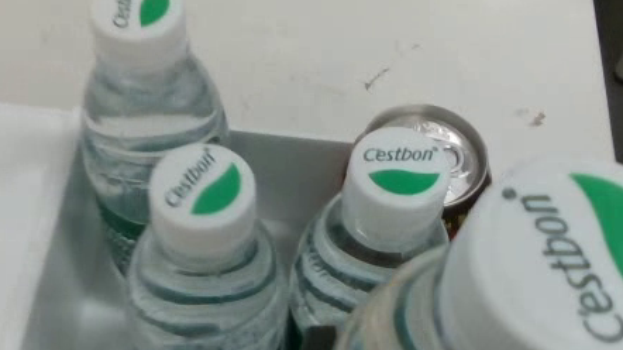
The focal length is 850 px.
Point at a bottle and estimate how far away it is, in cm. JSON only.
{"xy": [152, 102], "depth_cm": 31.8}
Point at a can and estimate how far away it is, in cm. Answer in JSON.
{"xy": [444, 126], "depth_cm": 35.9}
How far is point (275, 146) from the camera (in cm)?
42.0
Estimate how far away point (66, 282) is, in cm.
40.4
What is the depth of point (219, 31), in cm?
54.4
